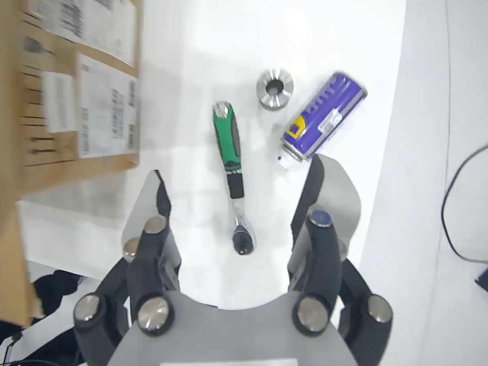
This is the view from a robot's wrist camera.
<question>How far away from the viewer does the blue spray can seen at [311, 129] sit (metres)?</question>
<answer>around 0.226 m</answer>
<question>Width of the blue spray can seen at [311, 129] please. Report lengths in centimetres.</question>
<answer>around 4.1 cm</answer>
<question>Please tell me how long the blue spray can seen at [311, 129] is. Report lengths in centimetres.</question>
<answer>around 12.0 cm</answer>
